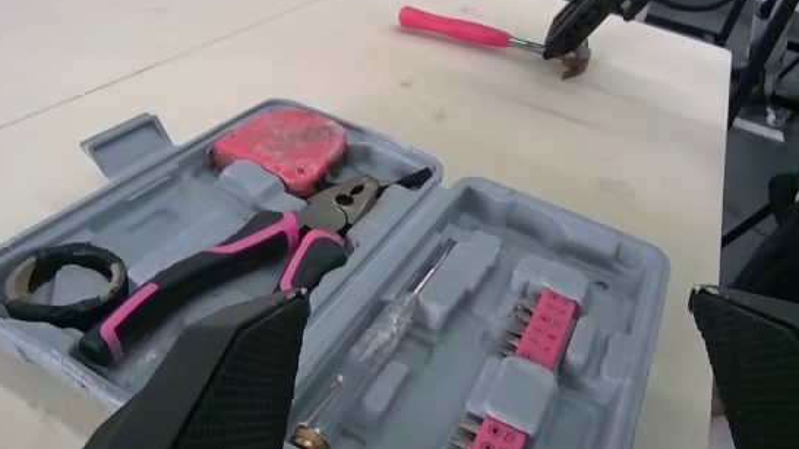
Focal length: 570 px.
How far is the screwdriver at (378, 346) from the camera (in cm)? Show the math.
Physical span ≈ 1.4 cm
Edge pixels: (362, 335), (391, 354)
Apparent span = √((391 − 362)² + (354 − 335)²) = 35 px
Distance = focal length × physical span ÷ apparent span = 570 × 1.4 ÷ 35 = 22.8 cm
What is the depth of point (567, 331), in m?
0.244
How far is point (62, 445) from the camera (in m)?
0.189
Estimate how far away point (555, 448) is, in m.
0.206
